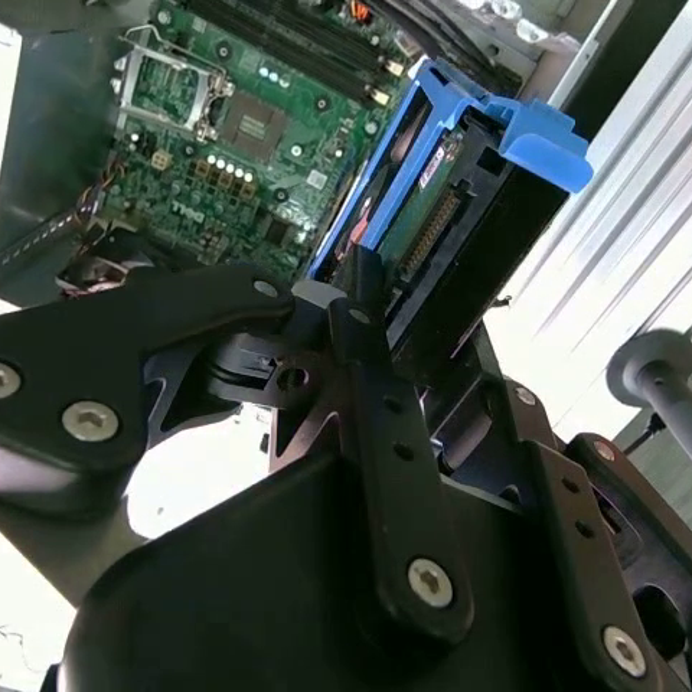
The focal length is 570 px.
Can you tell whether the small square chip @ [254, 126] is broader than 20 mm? yes
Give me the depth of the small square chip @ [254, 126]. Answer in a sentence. The z-distance from the camera to the small square chip @ [254, 126] is 414 mm.
